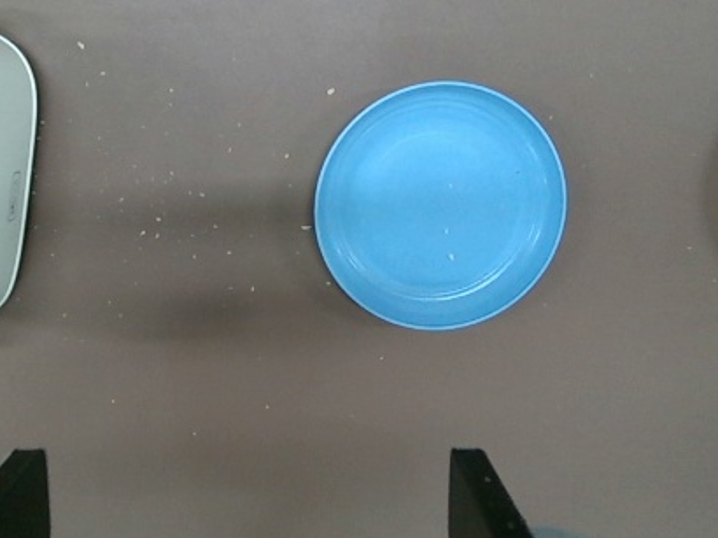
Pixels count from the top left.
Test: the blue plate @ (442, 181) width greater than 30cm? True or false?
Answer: false
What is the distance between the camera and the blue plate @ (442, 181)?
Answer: 54.6cm
